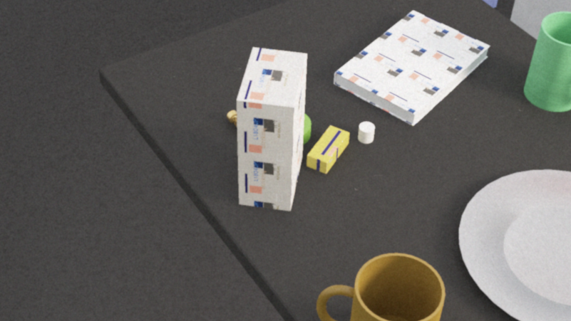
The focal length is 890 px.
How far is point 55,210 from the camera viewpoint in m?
1.962

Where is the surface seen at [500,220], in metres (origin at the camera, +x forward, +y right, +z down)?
(1.073, 0.259, 0.072)

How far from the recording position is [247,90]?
3.228ft

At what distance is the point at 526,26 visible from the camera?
1.778 metres

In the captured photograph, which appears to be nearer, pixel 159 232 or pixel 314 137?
pixel 314 137

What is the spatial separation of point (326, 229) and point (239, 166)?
130mm

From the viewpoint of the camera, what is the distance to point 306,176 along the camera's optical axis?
1129 millimetres

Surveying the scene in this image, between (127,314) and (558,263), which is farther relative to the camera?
(127,314)

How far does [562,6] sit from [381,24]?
495 mm

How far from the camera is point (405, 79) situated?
123.8 centimetres

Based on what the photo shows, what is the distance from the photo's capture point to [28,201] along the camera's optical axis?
1978 millimetres

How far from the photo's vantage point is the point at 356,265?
1.030 m

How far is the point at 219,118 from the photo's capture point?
3.950 feet

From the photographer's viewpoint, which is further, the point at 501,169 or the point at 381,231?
the point at 501,169

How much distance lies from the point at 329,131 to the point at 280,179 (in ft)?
0.461

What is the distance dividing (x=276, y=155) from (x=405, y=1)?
1.634 ft

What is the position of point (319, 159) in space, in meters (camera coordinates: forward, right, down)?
(1.123, 0.042, -0.001)
